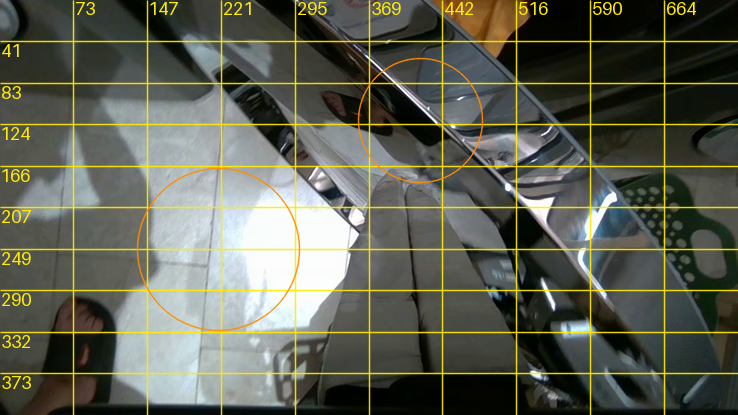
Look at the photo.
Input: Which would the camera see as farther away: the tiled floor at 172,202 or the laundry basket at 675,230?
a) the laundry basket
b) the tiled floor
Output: b
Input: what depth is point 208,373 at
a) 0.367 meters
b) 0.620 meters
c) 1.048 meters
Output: c
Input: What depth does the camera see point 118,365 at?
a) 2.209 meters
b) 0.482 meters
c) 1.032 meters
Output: c
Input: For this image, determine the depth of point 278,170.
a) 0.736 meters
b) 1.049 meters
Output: b
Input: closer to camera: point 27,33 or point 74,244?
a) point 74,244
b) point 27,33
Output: b
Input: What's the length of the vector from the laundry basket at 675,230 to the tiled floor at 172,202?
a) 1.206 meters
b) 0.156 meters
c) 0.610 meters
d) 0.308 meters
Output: a
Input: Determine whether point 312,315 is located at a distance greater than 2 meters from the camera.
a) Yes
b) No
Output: b
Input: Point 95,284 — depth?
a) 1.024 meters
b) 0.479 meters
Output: a
